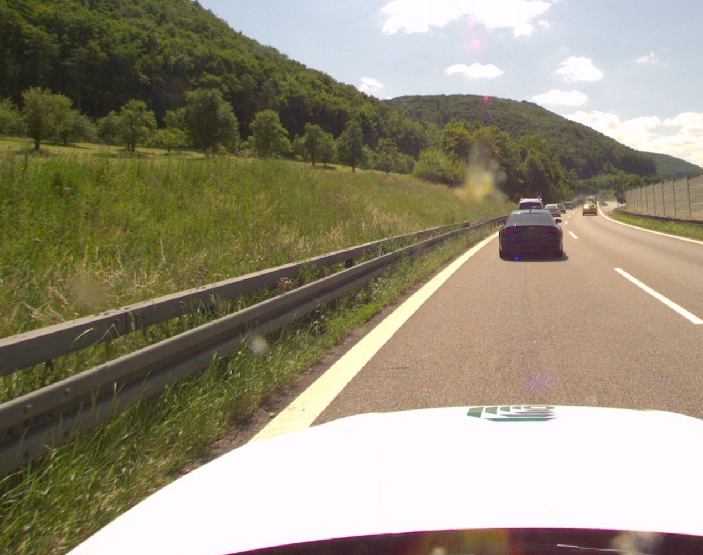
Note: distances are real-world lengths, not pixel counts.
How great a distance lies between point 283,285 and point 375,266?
3.70 meters

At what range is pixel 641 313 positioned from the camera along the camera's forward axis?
670 cm

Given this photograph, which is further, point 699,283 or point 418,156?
point 418,156

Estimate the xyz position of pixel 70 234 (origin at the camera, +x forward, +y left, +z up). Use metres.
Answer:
(10.54, 4.41, 0.79)

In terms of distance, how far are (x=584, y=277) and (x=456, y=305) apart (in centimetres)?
382

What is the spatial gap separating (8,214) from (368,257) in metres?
5.59

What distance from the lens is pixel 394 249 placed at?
10902mm

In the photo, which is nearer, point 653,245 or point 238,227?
point 238,227

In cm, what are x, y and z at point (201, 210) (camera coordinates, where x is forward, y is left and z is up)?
(1316, 309, 151)

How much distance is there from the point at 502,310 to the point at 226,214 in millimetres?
8315

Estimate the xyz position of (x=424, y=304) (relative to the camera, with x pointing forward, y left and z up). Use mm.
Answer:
(8492, -1170, -434)

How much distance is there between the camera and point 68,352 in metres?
3.76

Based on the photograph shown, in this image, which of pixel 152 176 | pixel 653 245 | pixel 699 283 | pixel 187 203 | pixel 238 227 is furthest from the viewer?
pixel 653 245

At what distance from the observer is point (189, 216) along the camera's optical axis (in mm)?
12417

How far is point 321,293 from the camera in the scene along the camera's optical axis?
7049 millimetres

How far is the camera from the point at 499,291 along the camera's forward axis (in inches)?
363

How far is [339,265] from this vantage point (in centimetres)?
863

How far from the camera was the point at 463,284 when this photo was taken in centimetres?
1059

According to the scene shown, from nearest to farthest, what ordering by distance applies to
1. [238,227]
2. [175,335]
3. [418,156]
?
1. [175,335]
2. [238,227]
3. [418,156]

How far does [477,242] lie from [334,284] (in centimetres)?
1585

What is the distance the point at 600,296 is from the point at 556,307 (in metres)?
1.29

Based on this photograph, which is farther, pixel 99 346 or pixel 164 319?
pixel 164 319

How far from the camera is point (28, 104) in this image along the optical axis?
8495 cm
